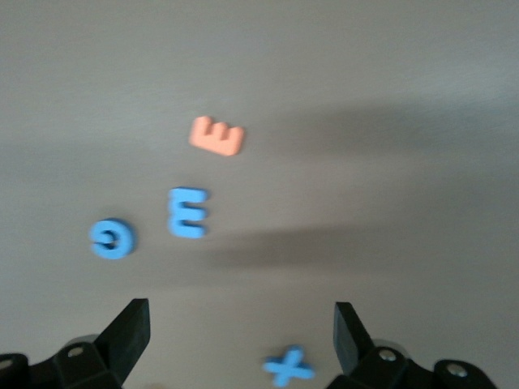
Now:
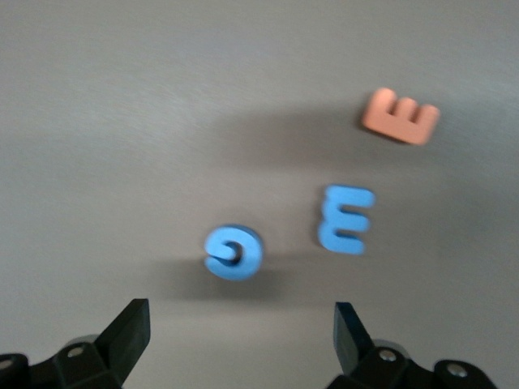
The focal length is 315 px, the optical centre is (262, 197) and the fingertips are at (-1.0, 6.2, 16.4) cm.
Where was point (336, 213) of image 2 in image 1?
[179, 208]
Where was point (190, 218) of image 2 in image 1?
[78, 214]
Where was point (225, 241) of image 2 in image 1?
[104, 230]
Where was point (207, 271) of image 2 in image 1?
[91, 254]
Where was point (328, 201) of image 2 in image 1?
[172, 200]
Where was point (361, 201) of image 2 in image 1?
[197, 198]
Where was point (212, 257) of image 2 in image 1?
[95, 243]
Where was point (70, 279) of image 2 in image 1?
out of view
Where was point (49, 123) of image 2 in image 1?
out of view
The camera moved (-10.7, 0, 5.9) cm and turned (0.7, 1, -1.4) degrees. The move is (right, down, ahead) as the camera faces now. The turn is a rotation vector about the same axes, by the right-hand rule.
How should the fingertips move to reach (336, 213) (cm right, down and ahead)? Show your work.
Same point in image 1: (179, 208)
Lens distortion: small
Without the rotation = (179, 208) rotated by (-0.7, -1, 1.4) degrees = (173, 210)
Disparity in x = 173 - 336 = -163 px
Pixels from centre = 173 - 262 = -89 px
Depth = (focal length · move right - pixels from centre · move ahead) / disparity = (315 · (-10.7) - (-89) · 5.9) / (-163) = (-3370.5 - (-525.1)) / (-163) = -2845.4 / (-163) = 17.5 cm
Right of the camera = (x - centre x) · depth / focal length = (336 - 262) · 17.5 / 315 = 4.1 cm
Down from the camera = (y - centre y) · depth / focal length = (213 - 197) · 17.5 / 315 = 0.9 cm
From the fingertips = (right, down, depth) - fingertips = (4.1, 0.9, 17.5) - (-1.0, 6.2, 16.4) = (5.1, -5.3, 1.1) cm
Would the fingertips close on that exact spot? no
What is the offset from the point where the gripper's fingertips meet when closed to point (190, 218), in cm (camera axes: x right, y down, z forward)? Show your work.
Same point in image 1: (78, 214)
Lens distortion: small
Without the rotation = (78, 214) rotated by (-0.7, -1, 1.4) degrees = (70, 213)
Disparity in x = 70 - 190 = -120 px
Pixels from centre = 70 - 262 = -192 px
Depth = (focal length · move right - pixels from centre · move ahead) / disparity = (315 · (-10.7) - (-192) · 5.9) / (-120) = (-3370.5 - (-1132.8)) / (-120) = -2237.7 / (-120) = 18.6 cm
Right of the camera = (x - centre x) · depth / focal length = (190 - 262) · 18.6 / 315 = -4.3 cm
Down from the camera = (y - centre y) · depth / focal length = (218 - 197) · 18.6 / 315 = 1.2 cm
From the fingertips = (right, down, depth) - fingertips = (-4.3, 1.2, 18.6) - (-1.0, 6.2, 16.4) = (-3.3, -5.0, 2.2) cm
Would the fingertips close on that exact spot? no
